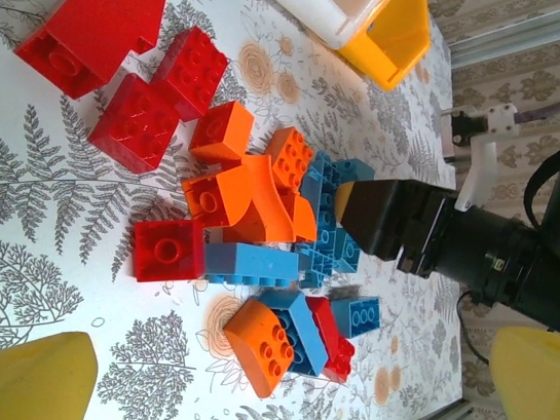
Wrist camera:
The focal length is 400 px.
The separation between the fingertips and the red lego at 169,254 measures 138 mm.
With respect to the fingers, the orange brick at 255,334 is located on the left.
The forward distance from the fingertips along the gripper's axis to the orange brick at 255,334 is 128 mm.
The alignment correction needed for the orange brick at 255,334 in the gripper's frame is 22 mm to the left and 121 mm down.
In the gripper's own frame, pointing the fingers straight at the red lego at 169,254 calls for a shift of 65 mm to the left and 48 mm down.
